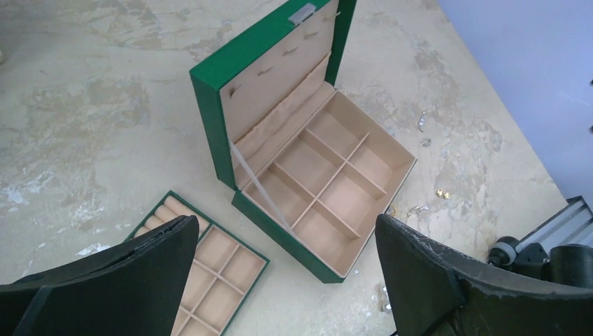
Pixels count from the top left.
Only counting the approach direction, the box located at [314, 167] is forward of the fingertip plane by 0.237 m.
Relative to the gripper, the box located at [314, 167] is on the right.
